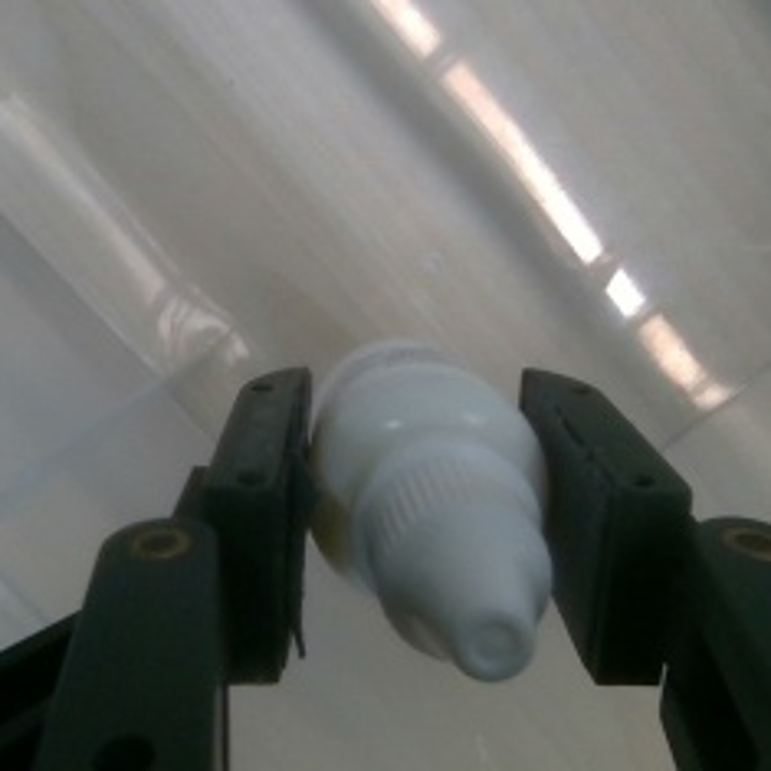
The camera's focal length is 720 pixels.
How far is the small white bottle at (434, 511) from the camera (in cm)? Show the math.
True size ≈ 2.6 cm
Endpoints: (319, 511), (539, 511)
Apparent size = 539 - 319 = 220 px
Depth = focal length × true size / apparent size = 720 × 2.6 / 220 = 8.5 cm
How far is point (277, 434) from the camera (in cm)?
8.6
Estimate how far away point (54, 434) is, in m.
0.18
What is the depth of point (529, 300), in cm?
17.1
